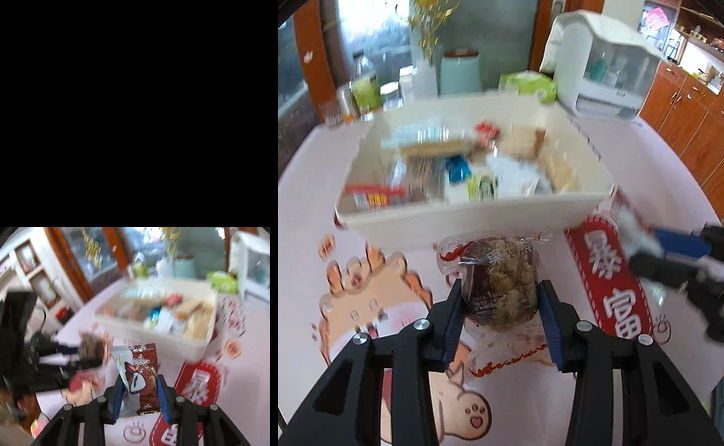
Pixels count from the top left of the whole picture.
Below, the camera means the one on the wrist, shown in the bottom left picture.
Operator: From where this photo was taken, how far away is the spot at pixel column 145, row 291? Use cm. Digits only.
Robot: 30.5
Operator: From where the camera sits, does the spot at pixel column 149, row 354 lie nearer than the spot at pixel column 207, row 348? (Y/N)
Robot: Y
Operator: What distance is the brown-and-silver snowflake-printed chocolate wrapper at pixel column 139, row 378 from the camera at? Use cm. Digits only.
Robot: 10.8
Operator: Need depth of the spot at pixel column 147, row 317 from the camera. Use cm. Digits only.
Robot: 35.6
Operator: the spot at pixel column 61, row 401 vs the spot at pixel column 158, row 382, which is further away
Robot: spot at pixel column 61, row 401
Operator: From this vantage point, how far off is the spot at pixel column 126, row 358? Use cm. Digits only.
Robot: 11.7
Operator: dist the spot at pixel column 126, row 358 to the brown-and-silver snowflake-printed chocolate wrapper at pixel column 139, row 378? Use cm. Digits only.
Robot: 2.5
